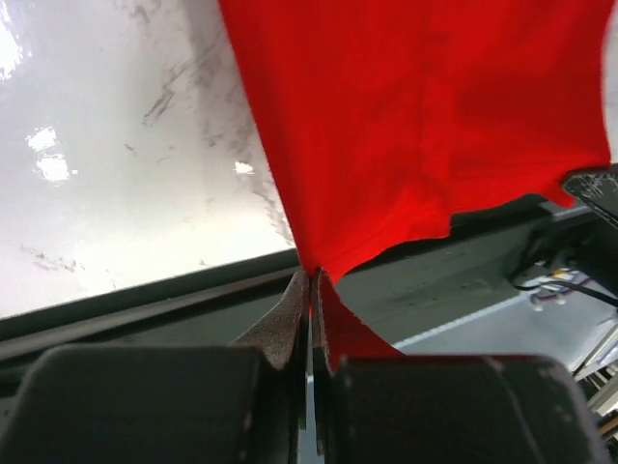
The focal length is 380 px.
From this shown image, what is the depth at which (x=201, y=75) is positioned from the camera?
15.9 cm

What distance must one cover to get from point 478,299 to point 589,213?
0.14m

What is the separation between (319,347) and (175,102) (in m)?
0.13

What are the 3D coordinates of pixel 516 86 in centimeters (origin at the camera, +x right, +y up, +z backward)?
(12.0, 8.7, -22.3)

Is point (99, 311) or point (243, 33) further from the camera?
point (99, 311)

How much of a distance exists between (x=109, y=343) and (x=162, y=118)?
0.14 metres

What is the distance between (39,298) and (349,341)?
0.591ft

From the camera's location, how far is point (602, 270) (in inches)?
14.82

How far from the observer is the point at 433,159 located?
22.5cm

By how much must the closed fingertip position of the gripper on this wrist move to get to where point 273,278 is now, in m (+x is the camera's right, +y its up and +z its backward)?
(-0.026, -0.012, -0.105)

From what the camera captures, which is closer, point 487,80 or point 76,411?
point 76,411

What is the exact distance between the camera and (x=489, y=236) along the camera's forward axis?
334mm

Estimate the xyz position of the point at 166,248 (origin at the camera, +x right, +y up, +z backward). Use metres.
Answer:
(-0.079, -0.008, -0.202)

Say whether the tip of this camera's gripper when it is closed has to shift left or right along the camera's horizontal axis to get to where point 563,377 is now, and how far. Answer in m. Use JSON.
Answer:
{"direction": "right", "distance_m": 0.023}

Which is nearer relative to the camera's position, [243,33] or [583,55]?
[243,33]

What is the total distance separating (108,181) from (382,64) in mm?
141

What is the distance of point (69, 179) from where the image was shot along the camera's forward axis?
160mm

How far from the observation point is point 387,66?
0.19 metres

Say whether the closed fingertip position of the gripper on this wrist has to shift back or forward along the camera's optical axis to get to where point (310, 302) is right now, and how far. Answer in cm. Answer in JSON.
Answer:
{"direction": "back", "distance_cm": 3.7}

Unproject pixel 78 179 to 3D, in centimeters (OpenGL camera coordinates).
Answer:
(-10.2, 2.3, -16.2)

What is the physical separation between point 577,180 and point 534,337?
16.05 inches

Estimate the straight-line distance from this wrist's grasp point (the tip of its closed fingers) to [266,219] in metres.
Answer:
0.08

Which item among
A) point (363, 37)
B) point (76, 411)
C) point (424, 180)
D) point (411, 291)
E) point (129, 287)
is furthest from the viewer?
point (411, 291)

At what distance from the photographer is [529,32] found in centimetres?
21.2

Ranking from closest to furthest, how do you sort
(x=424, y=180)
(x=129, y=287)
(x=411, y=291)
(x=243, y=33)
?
(x=243, y=33)
(x=129, y=287)
(x=424, y=180)
(x=411, y=291)

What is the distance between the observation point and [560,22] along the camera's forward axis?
0.21 meters

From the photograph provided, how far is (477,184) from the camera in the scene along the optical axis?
23.8cm
